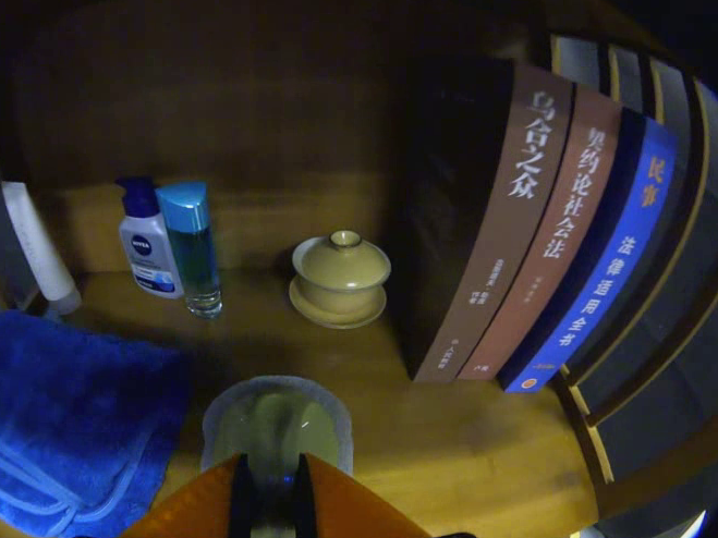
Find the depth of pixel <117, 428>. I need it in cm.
Measured from the camera, pixel <117, 428> is 14.4 cm away.
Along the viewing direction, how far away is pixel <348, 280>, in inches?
Along the camera's viewing axis, pixel <348, 280> is 11.0 in out.
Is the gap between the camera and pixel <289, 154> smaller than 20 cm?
no
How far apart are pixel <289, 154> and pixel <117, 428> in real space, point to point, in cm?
The segment joining pixel <289, 154> and pixel <117, 428> has a length of 27.5 cm.
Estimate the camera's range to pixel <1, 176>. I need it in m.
The range from the camera to pixel <1, 176> is 0.195 m.
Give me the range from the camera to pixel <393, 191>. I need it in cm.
Pixel <393, 191> appears at a camera distance of 33.6 cm.
